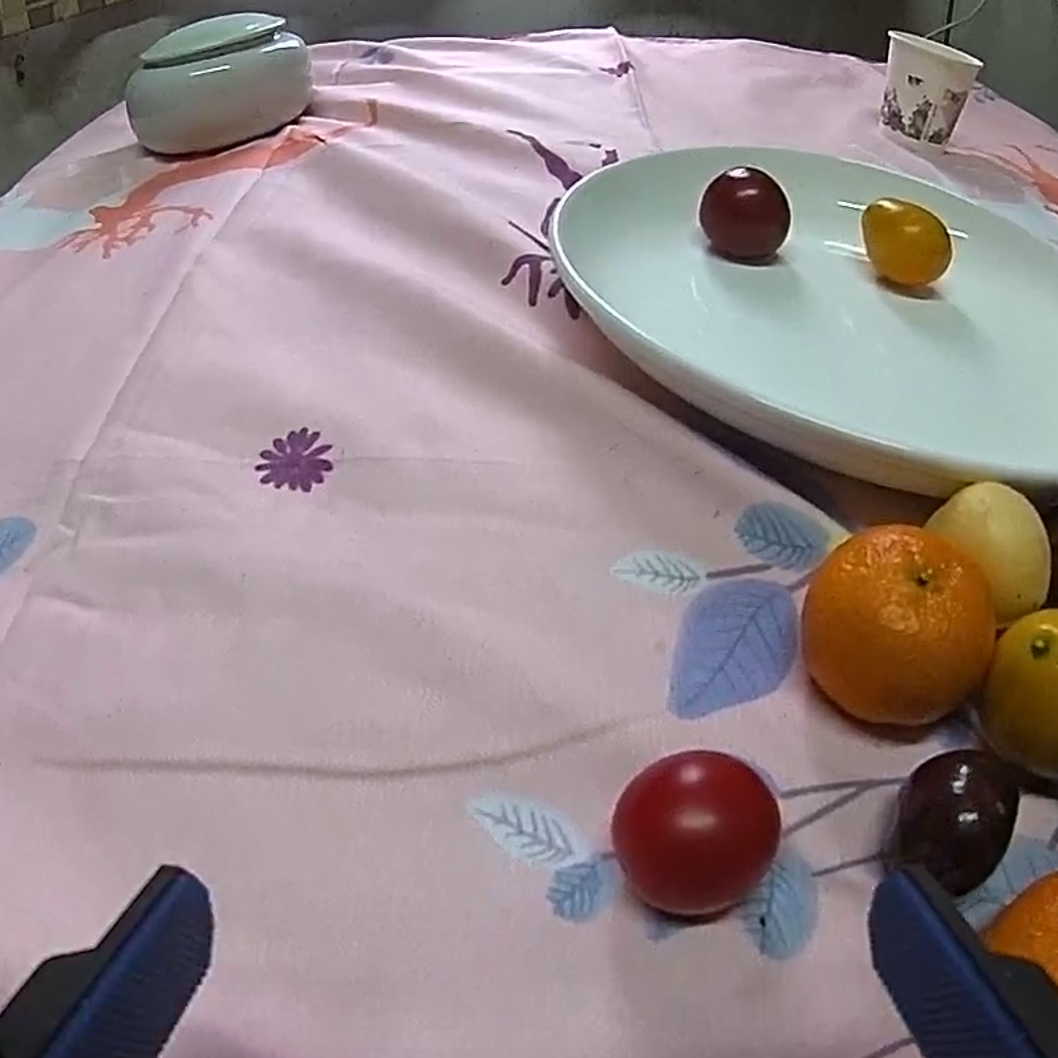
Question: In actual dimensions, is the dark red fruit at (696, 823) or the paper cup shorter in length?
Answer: The dark red fruit.

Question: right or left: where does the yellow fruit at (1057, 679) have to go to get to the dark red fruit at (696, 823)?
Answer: Left.

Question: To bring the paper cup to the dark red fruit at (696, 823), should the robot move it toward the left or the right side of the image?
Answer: Left.

